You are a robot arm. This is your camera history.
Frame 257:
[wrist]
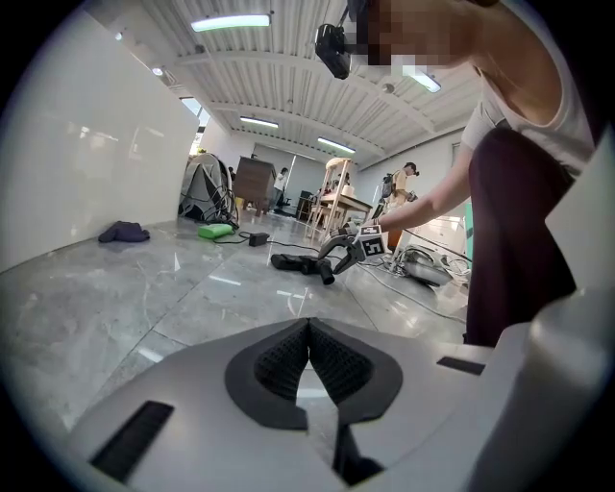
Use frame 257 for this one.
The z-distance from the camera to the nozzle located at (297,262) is 19 inches.
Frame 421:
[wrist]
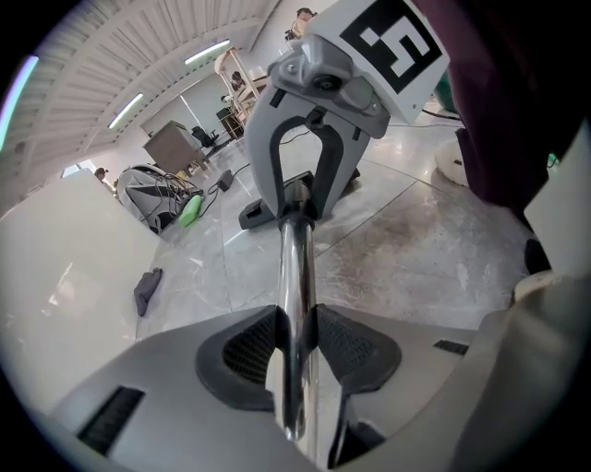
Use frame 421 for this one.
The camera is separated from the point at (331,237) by 8 inches.
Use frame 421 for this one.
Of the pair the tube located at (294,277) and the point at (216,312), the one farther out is the point at (216,312).
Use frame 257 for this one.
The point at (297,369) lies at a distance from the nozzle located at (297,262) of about 16 inches.
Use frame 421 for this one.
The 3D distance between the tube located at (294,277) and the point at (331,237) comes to 4 inches.
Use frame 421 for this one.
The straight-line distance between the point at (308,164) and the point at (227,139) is 205 inches.
